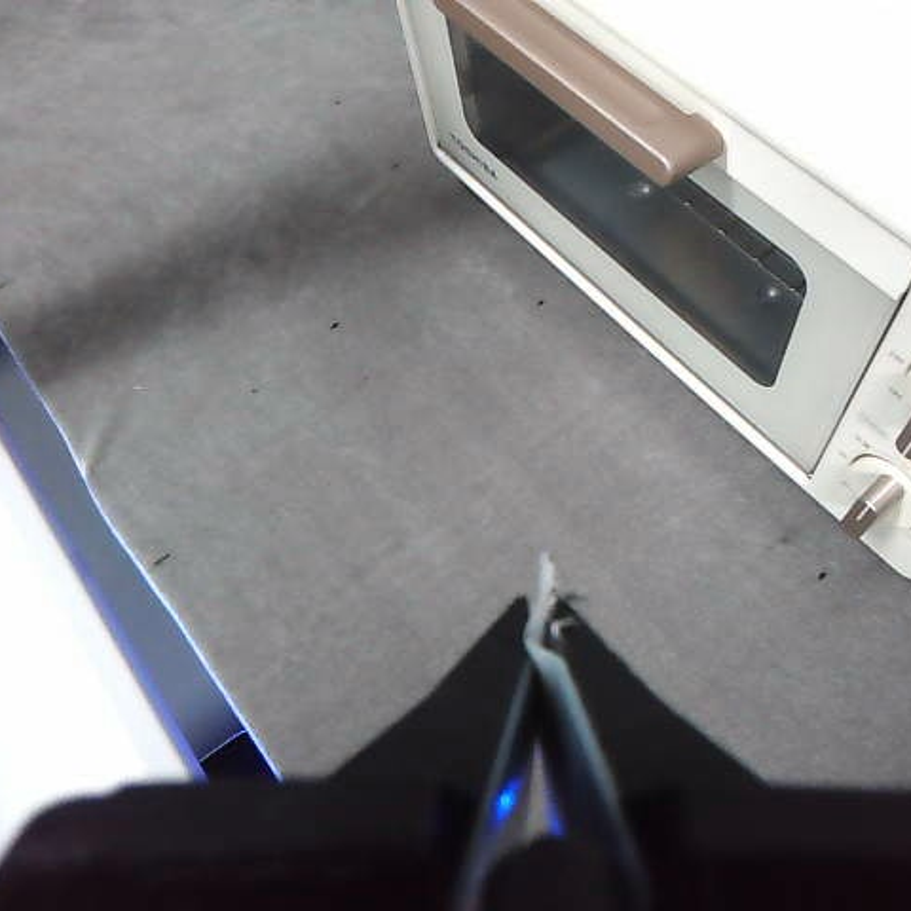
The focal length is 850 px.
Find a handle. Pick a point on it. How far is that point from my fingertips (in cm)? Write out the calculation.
Where the fingertips would meet: at (541, 617), depth ≈ 13.4 cm
Handle: at (665, 141), depth ≈ 28.7 cm
Ahead = object depth - fingertip depth = 28.7 - 13.4 = 15.3 cm
Right of the fingertips ≈ 4.1 cm
Down from the fingertips ≈ -13.0 cm
Straight-line distance = sqrt(ahead^2 + right^2 + down^2) = sqrt(15.3^2 + 4.1^2 + (-13.0)^2) = 20.5 cm
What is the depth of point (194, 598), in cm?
42.3
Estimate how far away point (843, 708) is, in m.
0.387
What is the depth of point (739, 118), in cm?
28.1
